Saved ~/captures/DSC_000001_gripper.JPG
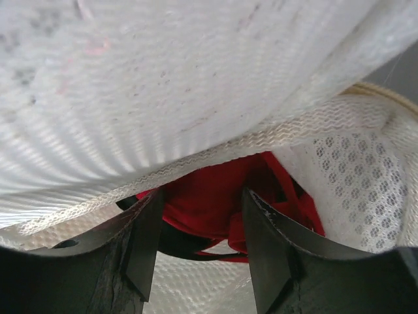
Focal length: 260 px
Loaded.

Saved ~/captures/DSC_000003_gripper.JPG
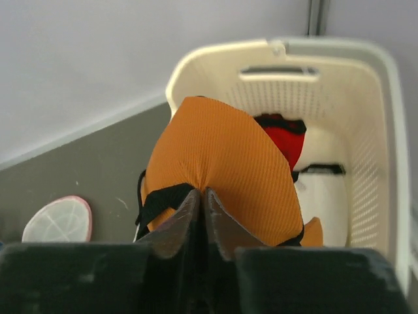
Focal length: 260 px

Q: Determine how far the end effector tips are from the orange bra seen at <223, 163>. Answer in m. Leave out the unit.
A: 0.022
